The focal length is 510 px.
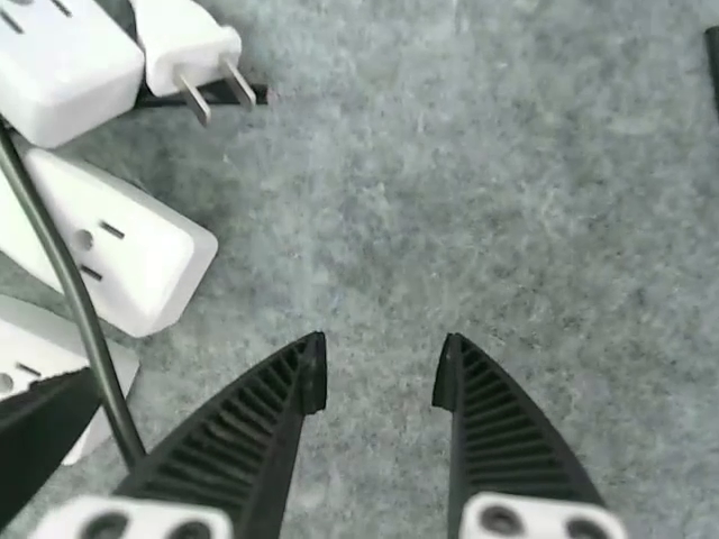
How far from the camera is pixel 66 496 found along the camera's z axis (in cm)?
15.8

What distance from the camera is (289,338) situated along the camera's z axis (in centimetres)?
15.2

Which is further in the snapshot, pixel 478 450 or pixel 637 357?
pixel 637 357

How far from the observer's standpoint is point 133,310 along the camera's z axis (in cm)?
12.8

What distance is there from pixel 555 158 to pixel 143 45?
11.3 centimetres

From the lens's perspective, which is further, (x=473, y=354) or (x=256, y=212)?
(x=256, y=212)

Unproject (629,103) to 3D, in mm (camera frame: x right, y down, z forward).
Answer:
(74, -47, 145)

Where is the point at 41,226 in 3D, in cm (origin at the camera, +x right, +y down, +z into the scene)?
(-8.1, -1.1, 12.4)

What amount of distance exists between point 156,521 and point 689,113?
16.3cm

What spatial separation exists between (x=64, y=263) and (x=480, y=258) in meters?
0.110

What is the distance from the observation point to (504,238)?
14.9 cm

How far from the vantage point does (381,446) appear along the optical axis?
15.8 cm

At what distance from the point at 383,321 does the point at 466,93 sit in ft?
0.230

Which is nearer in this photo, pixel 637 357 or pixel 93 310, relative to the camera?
pixel 93 310

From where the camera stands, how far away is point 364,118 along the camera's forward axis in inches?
5.67

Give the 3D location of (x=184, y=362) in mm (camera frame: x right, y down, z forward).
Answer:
(-56, 28, 153)

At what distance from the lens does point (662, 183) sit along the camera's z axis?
0.148 metres

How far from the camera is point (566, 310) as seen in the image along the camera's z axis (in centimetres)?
15.3

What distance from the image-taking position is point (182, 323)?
151 mm

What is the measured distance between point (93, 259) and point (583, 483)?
0.119m

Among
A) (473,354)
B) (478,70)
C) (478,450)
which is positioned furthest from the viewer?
(478,70)

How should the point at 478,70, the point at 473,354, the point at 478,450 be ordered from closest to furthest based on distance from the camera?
the point at 478,450 < the point at 473,354 < the point at 478,70

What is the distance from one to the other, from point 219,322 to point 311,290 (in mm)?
29
